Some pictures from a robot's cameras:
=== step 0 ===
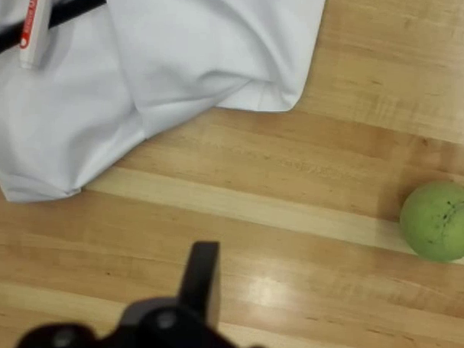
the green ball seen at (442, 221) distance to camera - 41.3 cm
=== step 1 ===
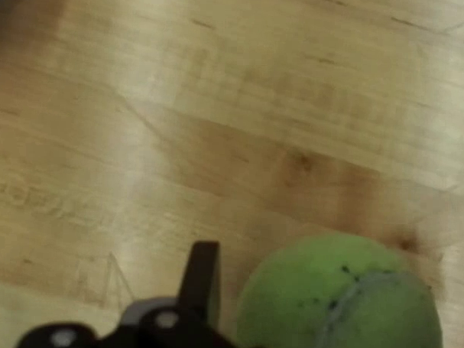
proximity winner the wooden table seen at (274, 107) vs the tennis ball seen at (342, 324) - the tennis ball
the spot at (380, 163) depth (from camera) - 21.2 cm
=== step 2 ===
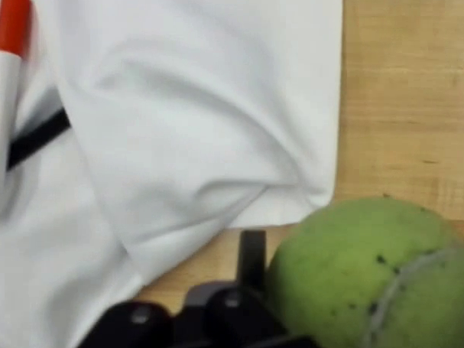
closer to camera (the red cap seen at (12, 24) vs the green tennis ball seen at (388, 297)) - the green tennis ball
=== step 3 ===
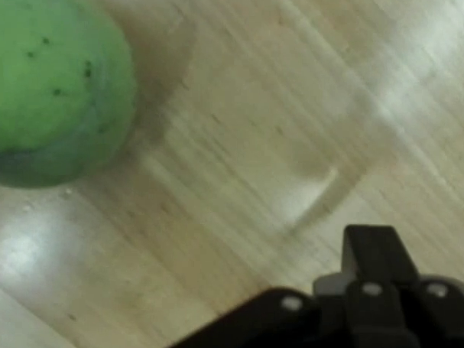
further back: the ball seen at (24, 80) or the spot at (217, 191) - the spot at (217, 191)
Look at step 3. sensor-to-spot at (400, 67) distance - 21.1 cm
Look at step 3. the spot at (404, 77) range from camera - 21.2 cm
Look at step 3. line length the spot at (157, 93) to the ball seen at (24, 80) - 6.8 cm
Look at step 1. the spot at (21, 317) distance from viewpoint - 21.4 cm
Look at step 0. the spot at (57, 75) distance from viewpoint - 45.0 cm
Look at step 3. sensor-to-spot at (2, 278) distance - 23.9 cm
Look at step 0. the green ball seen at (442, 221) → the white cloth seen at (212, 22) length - 22.6 cm
